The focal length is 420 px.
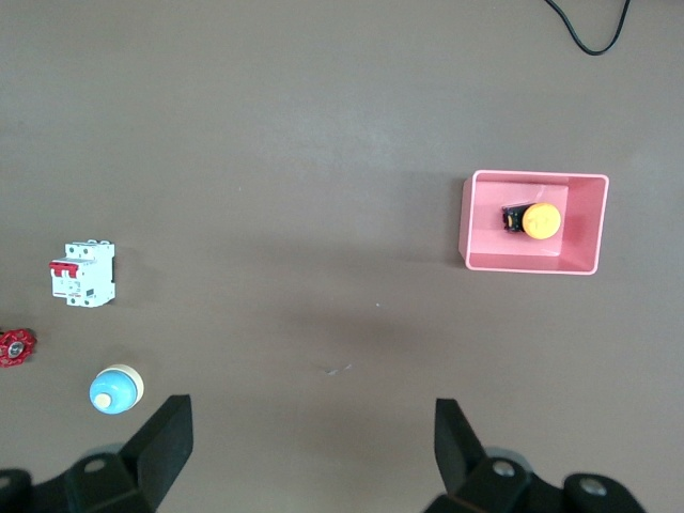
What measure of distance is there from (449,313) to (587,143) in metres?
0.27

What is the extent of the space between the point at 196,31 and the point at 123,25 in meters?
0.09

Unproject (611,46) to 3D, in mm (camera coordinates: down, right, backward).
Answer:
(-247, 311, -477)

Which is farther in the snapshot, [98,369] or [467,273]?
[98,369]

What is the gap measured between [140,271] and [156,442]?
47.7 centimetres

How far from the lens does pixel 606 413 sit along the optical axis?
1.807 feet

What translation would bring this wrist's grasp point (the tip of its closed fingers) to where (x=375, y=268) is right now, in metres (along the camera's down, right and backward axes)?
(-0.046, 0.050, -0.369)

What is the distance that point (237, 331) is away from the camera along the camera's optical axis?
0.55 meters

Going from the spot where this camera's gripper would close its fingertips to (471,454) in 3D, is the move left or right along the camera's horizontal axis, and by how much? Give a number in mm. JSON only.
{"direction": "right", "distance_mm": 46}

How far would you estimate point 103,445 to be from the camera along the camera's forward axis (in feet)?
1.94

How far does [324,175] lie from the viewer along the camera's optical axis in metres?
0.52

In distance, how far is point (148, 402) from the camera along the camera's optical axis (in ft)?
1.89

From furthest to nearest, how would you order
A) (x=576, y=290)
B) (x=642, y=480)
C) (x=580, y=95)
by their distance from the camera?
(x=642, y=480) > (x=576, y=290) > (x=580, y=95)

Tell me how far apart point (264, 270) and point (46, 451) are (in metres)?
0.43

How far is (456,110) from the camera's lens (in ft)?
1.63

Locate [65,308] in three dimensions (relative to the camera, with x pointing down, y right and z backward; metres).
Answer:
(0.068, -0.380, -0.558)

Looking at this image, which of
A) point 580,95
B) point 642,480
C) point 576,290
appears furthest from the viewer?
point 642,480

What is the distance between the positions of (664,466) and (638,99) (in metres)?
0.48

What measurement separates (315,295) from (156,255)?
0.707 ft

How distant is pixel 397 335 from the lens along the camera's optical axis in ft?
1.79

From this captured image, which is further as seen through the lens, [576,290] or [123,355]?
[123,355]

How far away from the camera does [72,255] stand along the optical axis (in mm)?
500

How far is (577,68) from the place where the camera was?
483 mm

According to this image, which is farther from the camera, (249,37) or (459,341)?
(459,341)

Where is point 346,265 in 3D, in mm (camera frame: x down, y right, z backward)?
(9, 3, -533)

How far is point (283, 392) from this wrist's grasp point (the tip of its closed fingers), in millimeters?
426

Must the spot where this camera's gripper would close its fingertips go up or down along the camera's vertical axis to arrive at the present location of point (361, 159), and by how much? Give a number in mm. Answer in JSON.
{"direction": "up", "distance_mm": 181}
